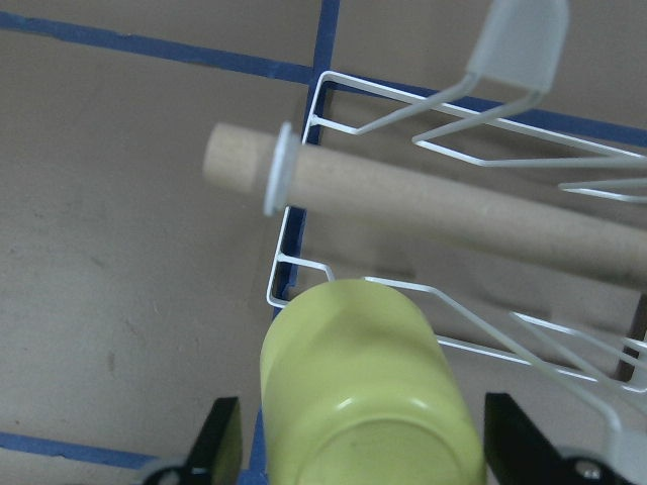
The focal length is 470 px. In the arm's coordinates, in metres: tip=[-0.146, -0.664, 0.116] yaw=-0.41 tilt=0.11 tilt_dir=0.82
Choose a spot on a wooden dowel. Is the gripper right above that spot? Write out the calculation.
Wooden dowel: pixel (455, 212)
Where the gripper would land: (360, 411)
Error right in the picture ~ 0.015 m
Error up in the picture ~ 0.064 m
Picture right, in the arm's axes = (cos(yaw), sin(yaw)) = (cos(-0.41), sin(-0.41)) = (0.917, -0.399)
Picture up, in the arm's axes = (-sin(yaw), cos(yaw)) = (0.399, 0.917)
Move = error right * picture right + error up * picture up = 0.015 * (0.917, -0.399) + 0.064 * (0.399, 0.917) = (0.039, 0.053) m
New position = tip + move = (-0.146, -0.664) + (0.039, 0.053) = (-0.107, -0.611) m
Distance to move = sqrt(0.039**2 + 0.053**2) = 0.066 m
Lined up (within 0.02 m)? 0.066 >= 0.02, so no
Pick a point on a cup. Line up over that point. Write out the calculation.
Cup: pixel (364, 375)
Where the gripper would land: (360, 411)
Error right in the picture ~ -0.002 m
Error up in the picture ~ 0.023 m
Picture right, in the arm's axes = (cos(yaw), sin(yaw)) = (cos(-0.41), sin(-0.41)) = (0.917, -0.399)
Picture up, in the arm's axes = (-sin(yaw), cos(yaw)) = (0.399, 0.917)
Move = error right * picture right + error up * picture up = -0.002 * (0.917, -0.399) + 0.023 * (0.399, 0.917) = (0.007, 0.022) m
New position = tip + move = (-0.146, -0.664) + (0.007, 0.022) = (-0.139, -0.642) m
Distance to move = sqrt(0.007**2 + 0.022**2) = 0.023 m
Lined up before moving (within 0.02 m)? 0.023 >= 0.02, so no
